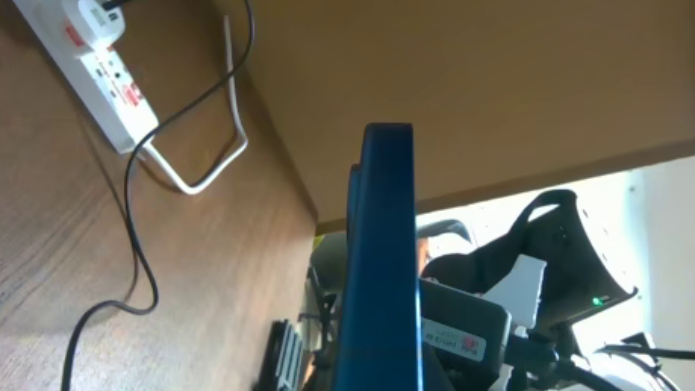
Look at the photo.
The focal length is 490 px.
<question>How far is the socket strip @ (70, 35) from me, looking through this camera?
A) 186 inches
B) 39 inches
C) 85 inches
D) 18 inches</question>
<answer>D</answer>
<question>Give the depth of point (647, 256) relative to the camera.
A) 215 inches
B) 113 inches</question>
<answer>B</answer>
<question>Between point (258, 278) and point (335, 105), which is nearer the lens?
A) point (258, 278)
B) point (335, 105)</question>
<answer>A</answer>
